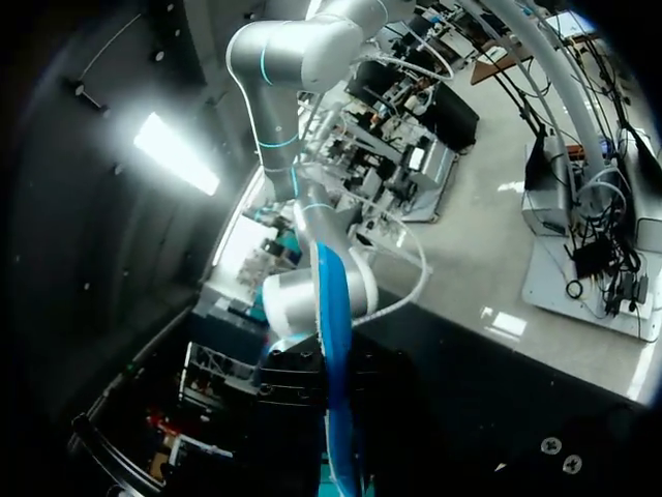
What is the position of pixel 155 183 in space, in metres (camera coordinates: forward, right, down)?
(2.204, -2.624, -1.027)

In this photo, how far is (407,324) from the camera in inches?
18.03

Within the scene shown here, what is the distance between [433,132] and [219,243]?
198.29 inches

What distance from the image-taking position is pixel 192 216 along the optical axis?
3679 mm

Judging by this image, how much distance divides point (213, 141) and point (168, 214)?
1445 mm

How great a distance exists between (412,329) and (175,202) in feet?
13.147

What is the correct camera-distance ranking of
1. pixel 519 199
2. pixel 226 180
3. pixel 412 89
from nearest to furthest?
pixel 519 199 < pixel 412 89 < pixel 226 180

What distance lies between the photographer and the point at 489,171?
1247 millimetres

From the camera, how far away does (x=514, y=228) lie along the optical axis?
929mm

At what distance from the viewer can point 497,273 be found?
948mm

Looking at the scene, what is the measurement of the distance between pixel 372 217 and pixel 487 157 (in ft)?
5.670

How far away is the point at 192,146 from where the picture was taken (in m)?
2.383

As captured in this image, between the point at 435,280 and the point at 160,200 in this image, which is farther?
the point at 160,200

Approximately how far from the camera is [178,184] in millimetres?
2797

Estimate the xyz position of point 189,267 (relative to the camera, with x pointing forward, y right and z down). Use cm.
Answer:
(428.5, -347.5, 29.4)

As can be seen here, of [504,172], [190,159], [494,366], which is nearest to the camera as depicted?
[494,366]

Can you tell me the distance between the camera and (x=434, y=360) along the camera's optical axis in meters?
0.337

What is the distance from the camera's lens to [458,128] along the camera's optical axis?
145.1 centimetres

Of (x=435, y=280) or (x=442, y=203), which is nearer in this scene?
(x=435, y=280)

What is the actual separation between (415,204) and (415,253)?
1.619ft

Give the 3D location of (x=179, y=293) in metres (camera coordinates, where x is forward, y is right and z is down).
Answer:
(4.084, -3.705, 0.898)

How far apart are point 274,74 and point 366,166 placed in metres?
3.365

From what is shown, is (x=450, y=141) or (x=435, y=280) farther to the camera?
(x=450, y=141)
